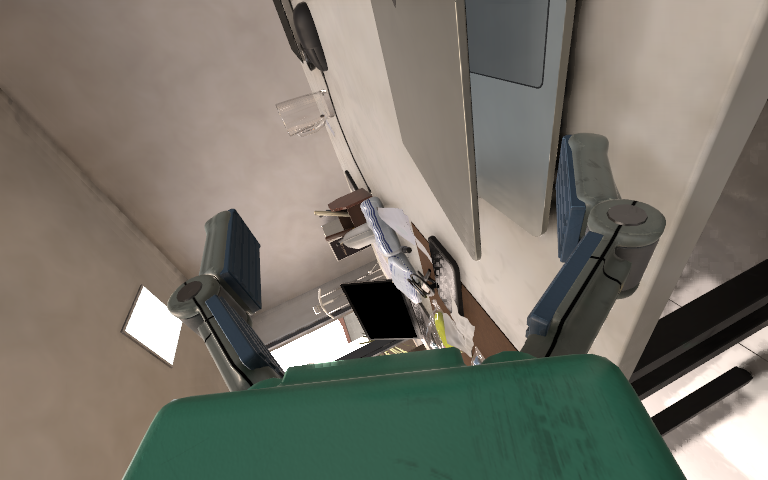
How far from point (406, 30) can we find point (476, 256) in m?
0.141

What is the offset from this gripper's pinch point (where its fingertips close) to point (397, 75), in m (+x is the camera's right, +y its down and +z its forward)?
(0.009, -0.119, 0.128)

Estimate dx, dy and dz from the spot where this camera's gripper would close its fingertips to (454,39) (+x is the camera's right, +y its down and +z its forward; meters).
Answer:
(0.024, -0.059, -0.009)

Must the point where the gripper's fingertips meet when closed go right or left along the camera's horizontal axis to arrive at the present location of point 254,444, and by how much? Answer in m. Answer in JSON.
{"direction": "left", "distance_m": 0.020}

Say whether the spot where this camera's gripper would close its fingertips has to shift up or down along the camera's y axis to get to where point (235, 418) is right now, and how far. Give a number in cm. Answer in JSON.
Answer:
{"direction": "down", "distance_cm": 4.4}

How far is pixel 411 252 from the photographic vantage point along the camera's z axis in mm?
668

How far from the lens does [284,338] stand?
13.053 feet

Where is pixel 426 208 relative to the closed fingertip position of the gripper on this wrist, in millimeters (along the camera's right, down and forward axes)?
(57, -27, 302)

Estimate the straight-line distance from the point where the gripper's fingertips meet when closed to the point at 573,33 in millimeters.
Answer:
104

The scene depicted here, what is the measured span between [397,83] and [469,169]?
0.515 feet

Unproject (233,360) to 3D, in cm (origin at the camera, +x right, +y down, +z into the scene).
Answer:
(-3.5, 2.8, 7.2)

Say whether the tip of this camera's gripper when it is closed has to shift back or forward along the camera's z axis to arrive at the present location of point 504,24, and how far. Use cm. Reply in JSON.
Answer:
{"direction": "forward", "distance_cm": 2.2}

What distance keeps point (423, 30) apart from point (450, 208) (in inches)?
4.21

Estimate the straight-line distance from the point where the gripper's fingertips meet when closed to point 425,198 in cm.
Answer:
29.4

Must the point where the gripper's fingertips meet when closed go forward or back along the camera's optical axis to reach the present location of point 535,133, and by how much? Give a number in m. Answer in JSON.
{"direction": "forward", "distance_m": 0.034}

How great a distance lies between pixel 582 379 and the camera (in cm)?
3.8

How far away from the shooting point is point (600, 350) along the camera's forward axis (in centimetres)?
20.3

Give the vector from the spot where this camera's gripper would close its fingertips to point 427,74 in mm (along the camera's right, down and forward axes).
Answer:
(21, -73, 41)

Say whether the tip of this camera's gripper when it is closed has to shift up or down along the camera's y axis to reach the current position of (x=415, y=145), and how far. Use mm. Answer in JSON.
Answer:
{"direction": "up", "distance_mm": 67}

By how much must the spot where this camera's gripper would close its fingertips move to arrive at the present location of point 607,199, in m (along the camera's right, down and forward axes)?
(0.056, 0.007, -0.045)
